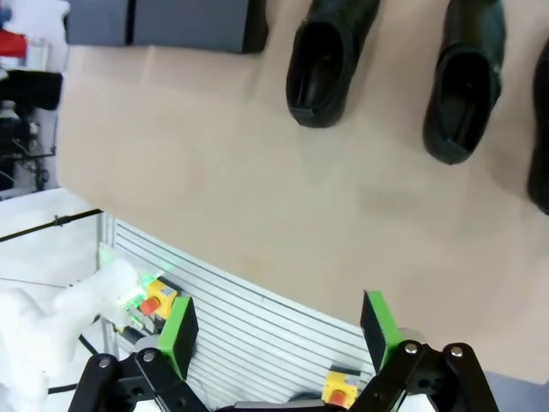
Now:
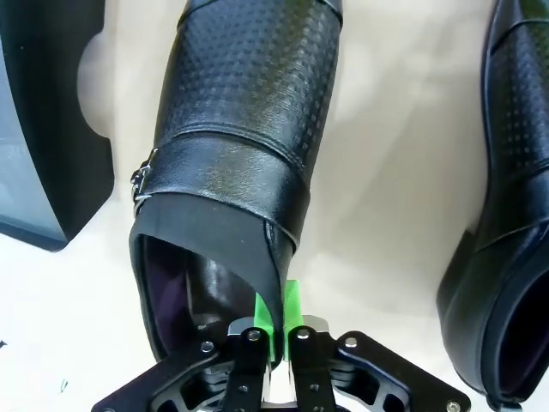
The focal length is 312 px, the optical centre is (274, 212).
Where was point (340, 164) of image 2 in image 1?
[376, 53]
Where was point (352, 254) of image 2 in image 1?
[377, 98]
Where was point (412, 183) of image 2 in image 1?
[409, 66]
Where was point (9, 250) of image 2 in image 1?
[149, 94]
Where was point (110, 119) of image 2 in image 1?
[271, 19]
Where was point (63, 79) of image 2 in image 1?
out of view
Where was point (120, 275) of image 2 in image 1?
[241, 104]
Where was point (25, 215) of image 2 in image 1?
[219, 37]
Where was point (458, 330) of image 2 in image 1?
[426, 118]
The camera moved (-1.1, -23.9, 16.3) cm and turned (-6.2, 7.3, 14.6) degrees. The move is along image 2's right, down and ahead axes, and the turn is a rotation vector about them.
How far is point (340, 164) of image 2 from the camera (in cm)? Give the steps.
Match in image 1: (376, 53)
Lens distortion: too large to triangulate
Estimated depth ≈ 18.0 cm
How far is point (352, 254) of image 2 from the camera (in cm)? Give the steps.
Match in image 1: (377, 98)
Lens distortion: too large to triangulate
Estimated depth ≈ 20.2 cm
